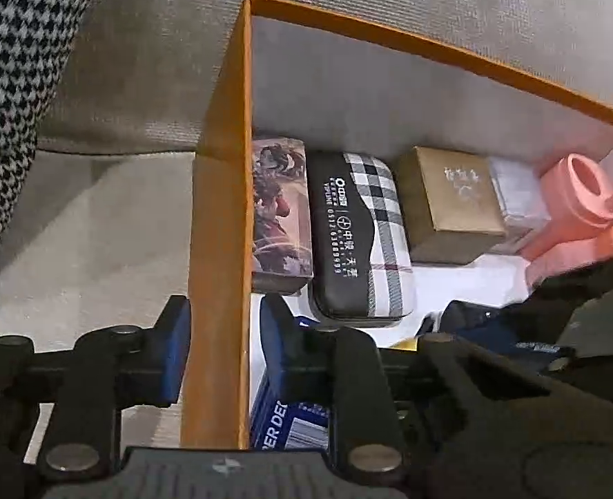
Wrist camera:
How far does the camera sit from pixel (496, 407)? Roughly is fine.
7 cm.
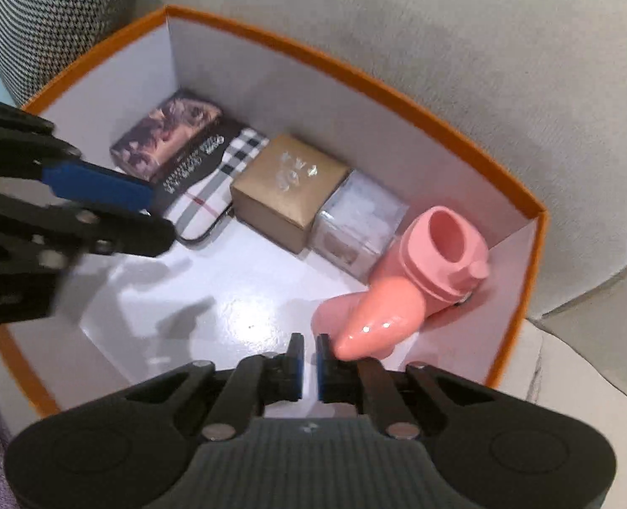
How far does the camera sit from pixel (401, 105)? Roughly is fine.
15 cm.
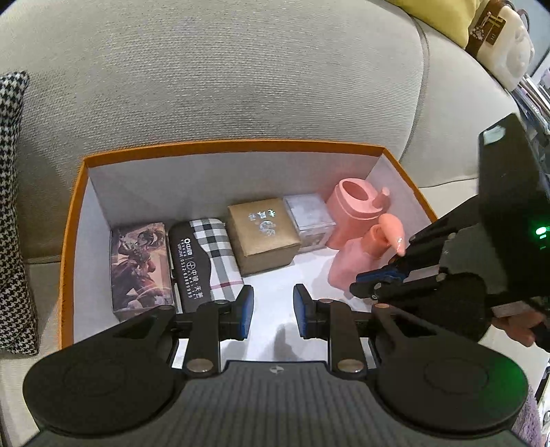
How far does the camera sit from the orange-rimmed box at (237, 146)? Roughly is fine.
19 cm.
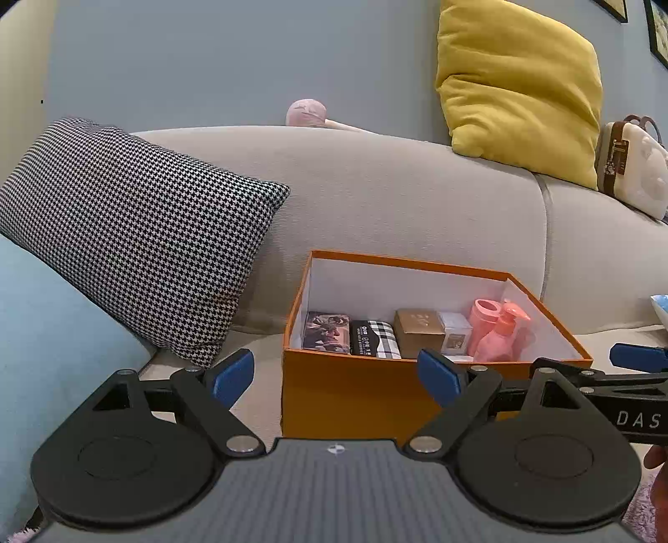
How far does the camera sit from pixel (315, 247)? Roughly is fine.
43 cm.
